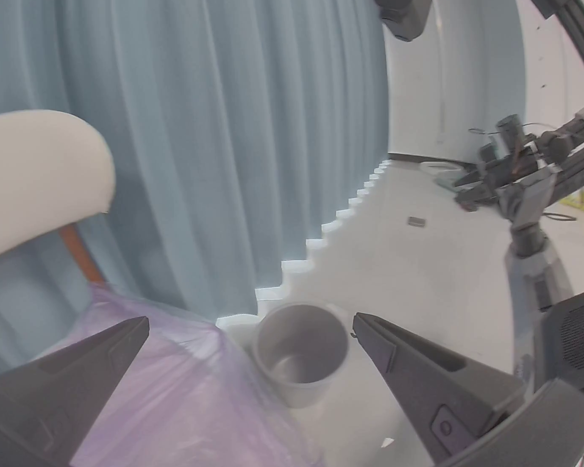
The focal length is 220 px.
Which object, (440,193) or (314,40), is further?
(440,193)

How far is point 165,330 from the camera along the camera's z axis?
0.232 meters

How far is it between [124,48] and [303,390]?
28.70 inches

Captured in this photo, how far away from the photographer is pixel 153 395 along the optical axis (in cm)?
16.8

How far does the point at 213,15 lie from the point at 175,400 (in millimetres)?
779

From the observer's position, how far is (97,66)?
0.216 m

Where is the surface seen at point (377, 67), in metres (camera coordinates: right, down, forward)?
(0.747, -1.289, 1.449)

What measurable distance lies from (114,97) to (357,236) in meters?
1.285

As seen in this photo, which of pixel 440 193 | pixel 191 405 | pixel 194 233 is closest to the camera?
pixel 191 405

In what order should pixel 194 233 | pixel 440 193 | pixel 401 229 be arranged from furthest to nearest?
pixel 440 193 > pixel 401 229 > pixel 194 233

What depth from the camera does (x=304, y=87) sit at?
0.765 m

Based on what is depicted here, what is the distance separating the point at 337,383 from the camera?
620mm

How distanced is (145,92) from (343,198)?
121.8 centimetres

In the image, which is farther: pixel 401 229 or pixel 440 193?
pixel 440 193

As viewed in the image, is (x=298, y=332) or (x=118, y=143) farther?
(x=298, y=332)

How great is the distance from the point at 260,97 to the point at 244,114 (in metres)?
0.066

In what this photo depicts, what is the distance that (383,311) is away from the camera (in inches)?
34.13

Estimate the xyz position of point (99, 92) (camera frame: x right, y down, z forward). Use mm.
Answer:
(-328, -246, 240)

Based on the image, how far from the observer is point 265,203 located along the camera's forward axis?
2.132ft

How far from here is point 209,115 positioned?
0.422m

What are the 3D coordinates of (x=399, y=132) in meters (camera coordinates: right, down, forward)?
(1.223, -1.076, 2.213)

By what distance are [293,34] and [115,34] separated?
59.1 centimetres

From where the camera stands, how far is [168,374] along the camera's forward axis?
19.0cm
